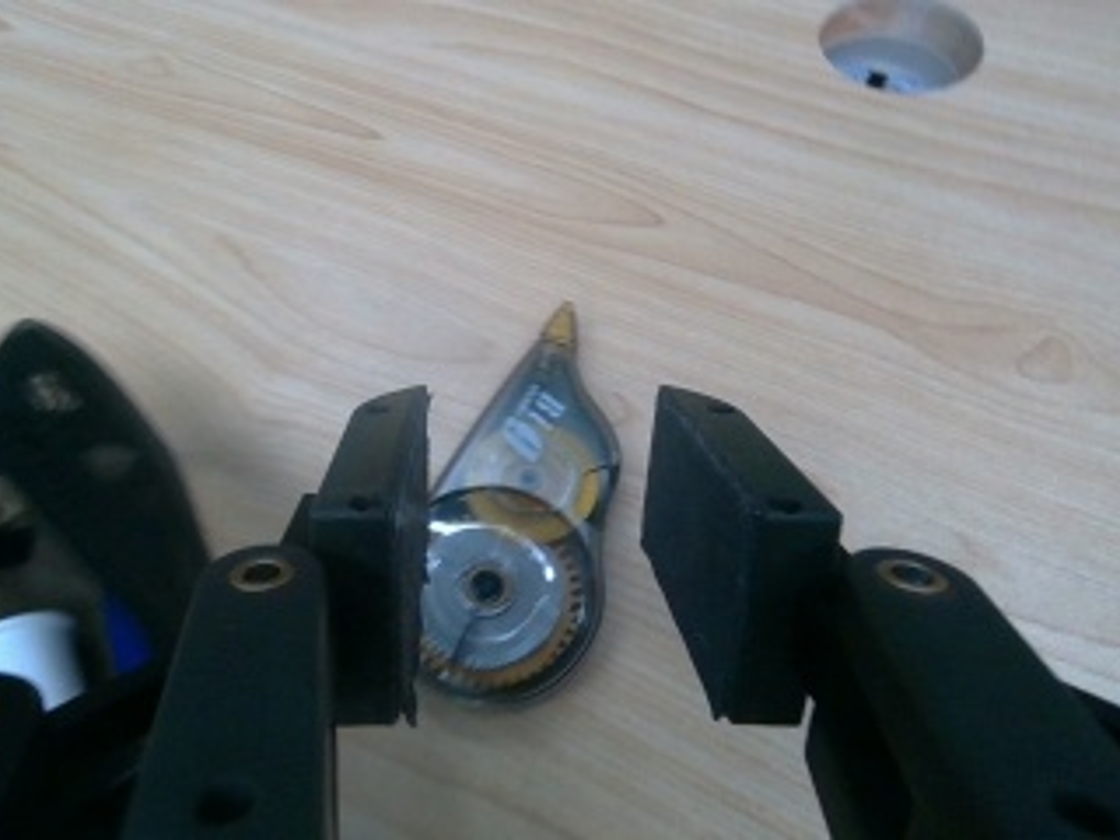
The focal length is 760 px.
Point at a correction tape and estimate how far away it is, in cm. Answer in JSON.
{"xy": [512, 589], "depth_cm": 16.6}
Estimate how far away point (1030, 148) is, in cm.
22.3
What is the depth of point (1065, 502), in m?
0.175
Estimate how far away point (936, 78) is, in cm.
24.9
